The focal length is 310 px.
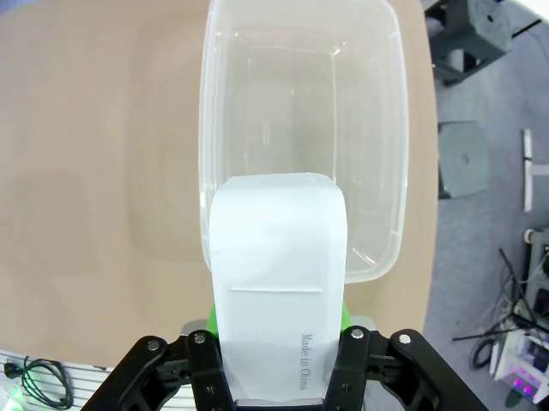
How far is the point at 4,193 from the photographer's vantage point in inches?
13.40

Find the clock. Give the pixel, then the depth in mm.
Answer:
(276, 283), 100 mm

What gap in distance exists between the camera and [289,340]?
0.10 metres

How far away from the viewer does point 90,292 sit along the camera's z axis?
0.38m

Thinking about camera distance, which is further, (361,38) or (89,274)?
(89,274)

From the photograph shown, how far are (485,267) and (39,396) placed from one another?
7.002 feet

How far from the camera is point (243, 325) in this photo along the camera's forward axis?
10.2 cm

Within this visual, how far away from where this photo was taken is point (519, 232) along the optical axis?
1.58 meters

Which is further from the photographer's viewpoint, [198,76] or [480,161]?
[480,161]

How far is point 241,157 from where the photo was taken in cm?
38.6

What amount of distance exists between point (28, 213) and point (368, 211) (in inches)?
18.62

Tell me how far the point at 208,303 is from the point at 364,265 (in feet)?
0.69

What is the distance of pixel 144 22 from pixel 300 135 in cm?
26.8

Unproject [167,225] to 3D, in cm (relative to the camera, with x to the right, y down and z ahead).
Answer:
(-13.6, 1.9, 38.4)

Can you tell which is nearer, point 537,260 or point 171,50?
point 171,50

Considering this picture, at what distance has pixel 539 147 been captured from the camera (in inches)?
60.55

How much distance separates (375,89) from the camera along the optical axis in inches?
14.10

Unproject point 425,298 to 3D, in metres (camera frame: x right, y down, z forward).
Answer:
(0.245, 0.142, 0.451)
